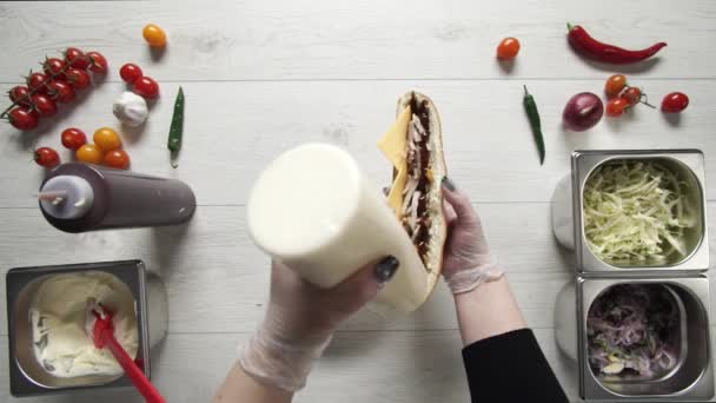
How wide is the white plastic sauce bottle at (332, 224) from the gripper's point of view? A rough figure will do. roughly 3 inches
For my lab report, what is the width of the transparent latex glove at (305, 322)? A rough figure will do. roughly 4 inches
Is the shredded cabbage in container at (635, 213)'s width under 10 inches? yes
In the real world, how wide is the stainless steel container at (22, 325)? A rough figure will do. roughly 6 inches
